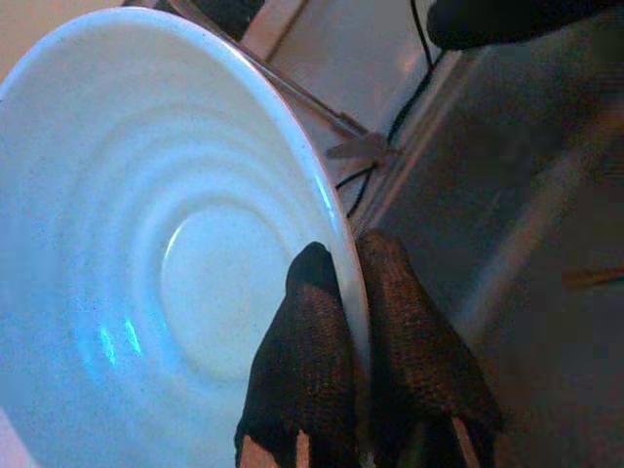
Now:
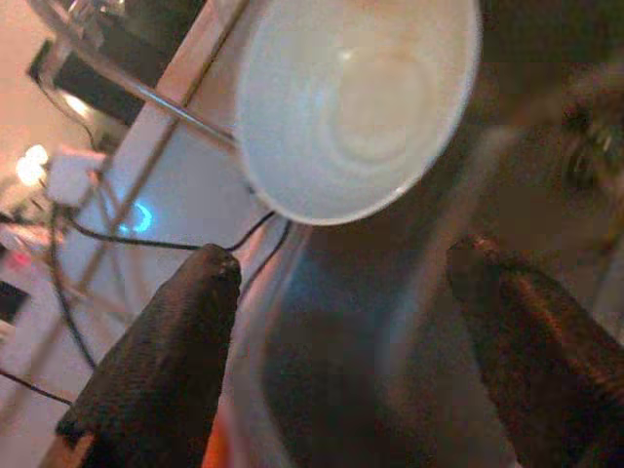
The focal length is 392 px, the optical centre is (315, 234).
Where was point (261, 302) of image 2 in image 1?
hidden
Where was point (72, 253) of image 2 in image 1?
hidden
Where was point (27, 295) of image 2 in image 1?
hidden
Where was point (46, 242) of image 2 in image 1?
hidden
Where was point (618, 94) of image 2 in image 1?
out of view
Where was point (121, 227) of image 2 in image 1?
hidden
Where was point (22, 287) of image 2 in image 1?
hidden
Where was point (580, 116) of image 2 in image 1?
out of view
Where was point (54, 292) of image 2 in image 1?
hidden
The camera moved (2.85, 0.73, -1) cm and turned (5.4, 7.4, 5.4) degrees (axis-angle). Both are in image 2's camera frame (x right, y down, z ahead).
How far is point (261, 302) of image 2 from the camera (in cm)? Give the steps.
In image 1: hidden, so can't triangulate
Depth ≈ 49.4 cm
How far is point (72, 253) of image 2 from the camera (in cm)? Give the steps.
In image 1: hidden, so can't triangulate
Depth ≈ 46.9 cm
